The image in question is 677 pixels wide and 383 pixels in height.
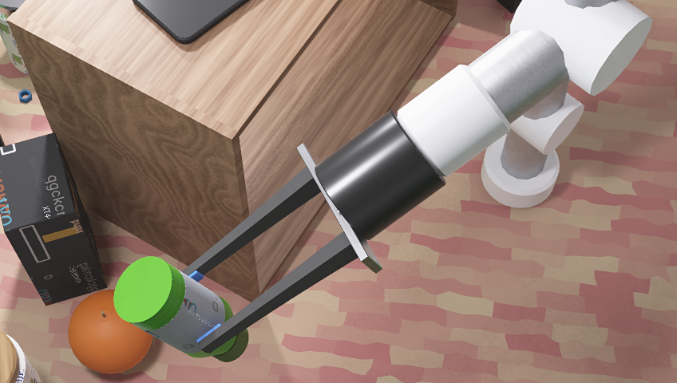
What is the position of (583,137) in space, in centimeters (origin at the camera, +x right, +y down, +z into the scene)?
(26.4, -5.8, 120.5)

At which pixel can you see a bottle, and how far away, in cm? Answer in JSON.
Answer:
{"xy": [174, 308], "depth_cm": 69.7}

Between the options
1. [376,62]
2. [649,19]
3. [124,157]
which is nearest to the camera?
[649,19]

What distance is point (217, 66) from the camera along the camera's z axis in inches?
34.09

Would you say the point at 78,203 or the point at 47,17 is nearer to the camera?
the point at 47,17

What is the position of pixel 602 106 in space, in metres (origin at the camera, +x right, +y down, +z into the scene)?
(0.288, -0.093, 1.224)

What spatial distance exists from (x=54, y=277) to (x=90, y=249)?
5.3 centimetres

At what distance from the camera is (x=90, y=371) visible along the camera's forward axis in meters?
1.073

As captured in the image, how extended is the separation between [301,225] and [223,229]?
0.164m

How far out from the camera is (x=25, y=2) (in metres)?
0.894

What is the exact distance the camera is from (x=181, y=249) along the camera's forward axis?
1.097 metres

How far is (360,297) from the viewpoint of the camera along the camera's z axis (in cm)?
111.3

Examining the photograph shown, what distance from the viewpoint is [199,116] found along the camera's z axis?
843 mm

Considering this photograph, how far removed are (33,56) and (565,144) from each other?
0.572m

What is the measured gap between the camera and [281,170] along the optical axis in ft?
3.845

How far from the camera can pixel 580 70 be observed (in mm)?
676

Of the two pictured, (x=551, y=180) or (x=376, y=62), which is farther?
(x=376, y=62)

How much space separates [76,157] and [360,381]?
1.123 feet
